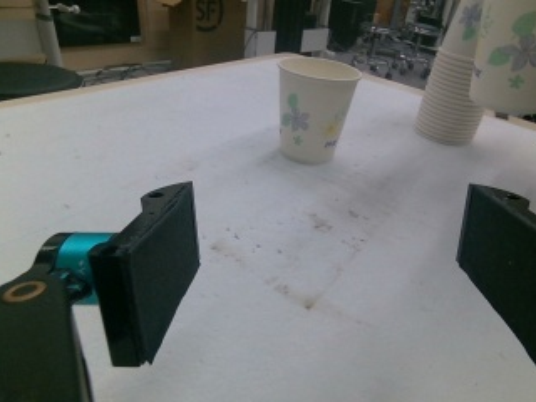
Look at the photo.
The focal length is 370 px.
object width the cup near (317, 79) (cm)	5.8
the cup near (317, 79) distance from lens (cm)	28.5
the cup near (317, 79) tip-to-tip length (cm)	9.8
